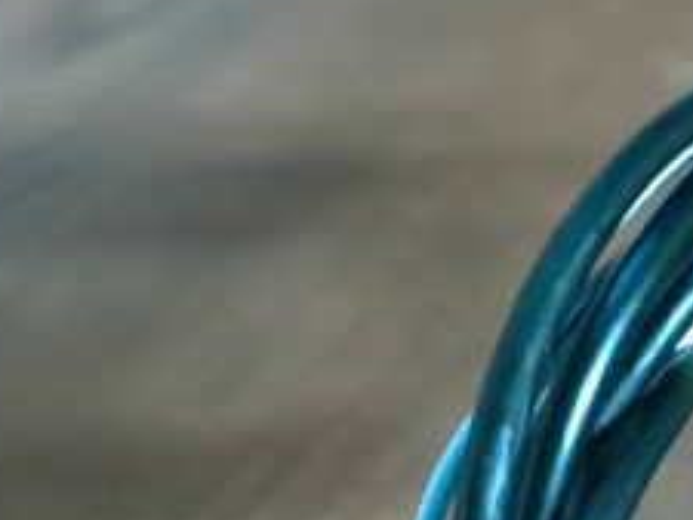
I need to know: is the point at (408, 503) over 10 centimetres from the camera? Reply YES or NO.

YES

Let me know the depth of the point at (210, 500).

33.9 centimetres

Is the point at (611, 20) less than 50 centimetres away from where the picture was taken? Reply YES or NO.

YES

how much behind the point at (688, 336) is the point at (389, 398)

26.4 centimetres

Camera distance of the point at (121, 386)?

35.8 centimetres

